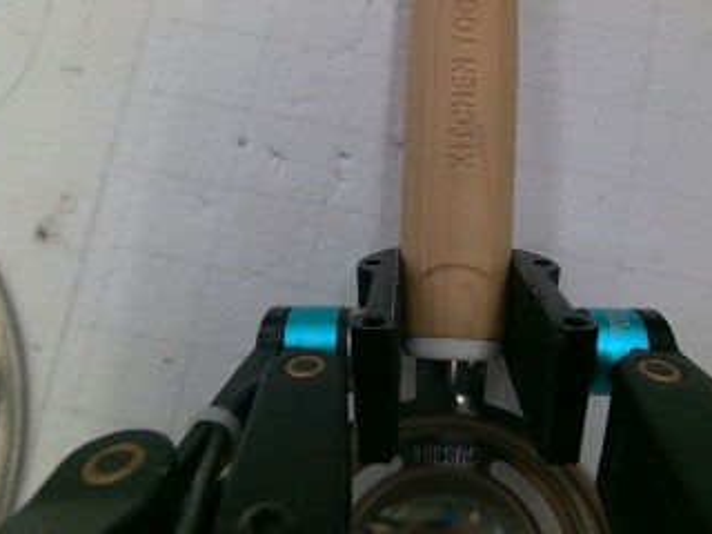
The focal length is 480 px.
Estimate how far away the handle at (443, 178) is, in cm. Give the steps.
Physical size: about 2.0 cm
Edges: (404, 177), (513, 181)
Size in the image = sqrt((513 - 404)^2 + (181 - 177)^2) = 109 px
Depth = focal length * physical size / size in the image = 480 * 2.0 / 109 = 8.8 cm
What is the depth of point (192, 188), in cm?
11.7
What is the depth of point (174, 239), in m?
0.116
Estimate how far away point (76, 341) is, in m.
0.114
